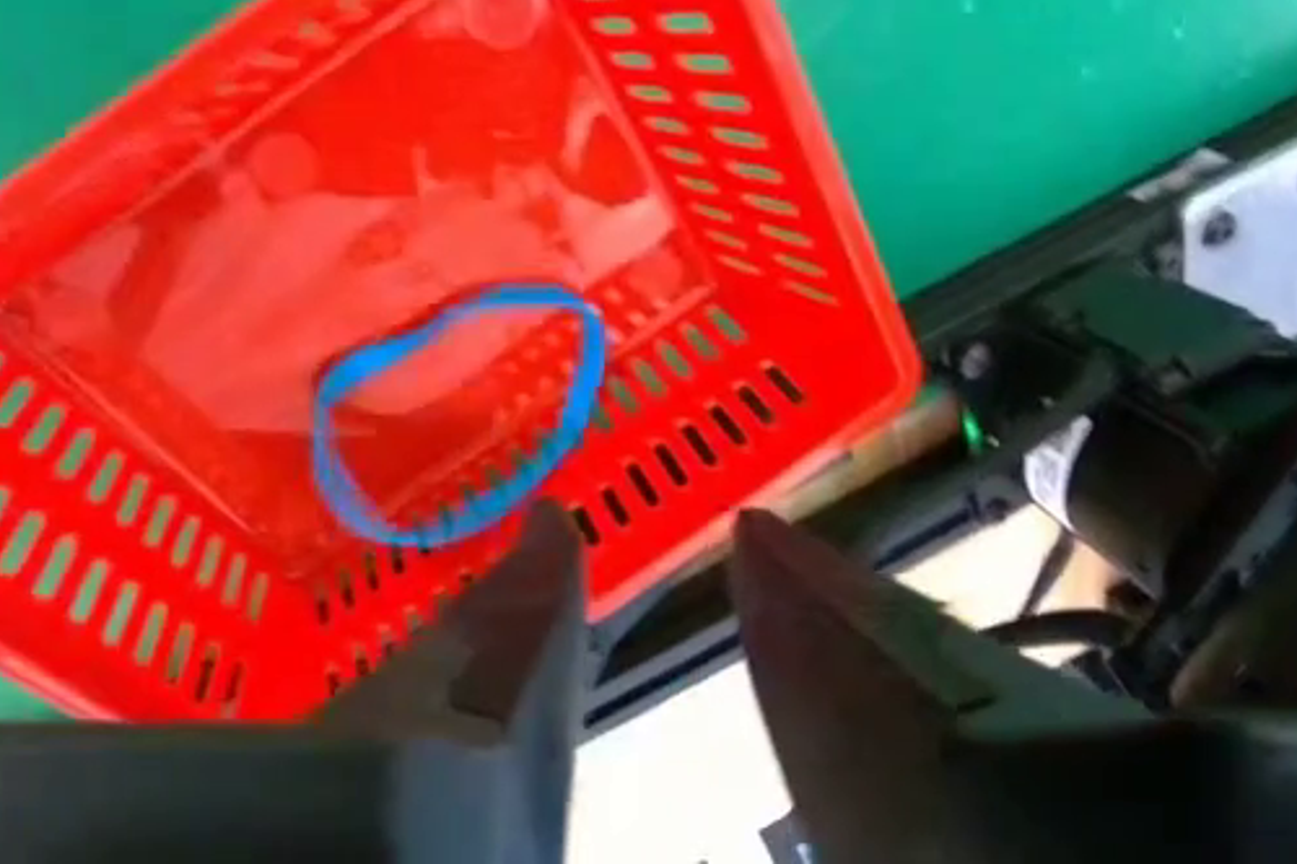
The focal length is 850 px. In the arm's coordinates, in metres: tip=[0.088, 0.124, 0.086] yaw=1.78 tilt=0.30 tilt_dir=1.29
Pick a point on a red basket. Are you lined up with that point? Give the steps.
Red basket: at (400, 312)
Where the gripper would land: (532, 296)
Error right in the picture ≈ -0.028 m
Error up in the picture ≈ -0.001 m
Picture right, in the arm's axes = (cos(yaw), sin(yaw)) = (cos(1.78), sin(1.78)) = (-0.208, 0.978)
Picture up, in the arm's axes = (-sin(yaw), cos(yaw)) = (-0.978, -0.208)
Move = error right · picture right + error up · picture up = -0.028 · (-0.208, 0.978) + (-0.001) · (-0.978, -0.208) = (0.007, -0.027) m
Target = tip + move = (0.088, 0.124) + (0.007, -0.027) = (0.095, 0.097) m
Distance to move = √(0.007² + (-0.027)²) = 0.028 m
Lined up (within 0.02 m)? 0.028 ≥ 0.02, so no
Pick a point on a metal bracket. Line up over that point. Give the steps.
Metal bracket: at (1274, 203)
Where the gripper would land: (532, 296)
Error right in the picture ≈ 0.188 m
Error up in the picture ≈ 0.012 m
Picture right, in the arm's axes = (cos(yaw), sin(yaw)) = (cos(1.78), sin(1.78)) = (-0.208, 0.978)
Picture up, in the arm's axes = (-sin(yaw), cos(yaw)) = (-0.978, -0.208)
Move = error right · picture right + error up · picture up = 0.188 · (-0.208, 0.978) + 0.012 · (-0.978, -0.208) = (-0.051, 0.181) m
Target = tip + move = (0.088, 0.124) + (-0.051, 0.181) = (0.037, 0.305) m
Distance to move = √((-0.051)² + 0.181²) = 0.188 m
Already lined up (within 0.02 m)? 0.188 ≥ 0.02, so no
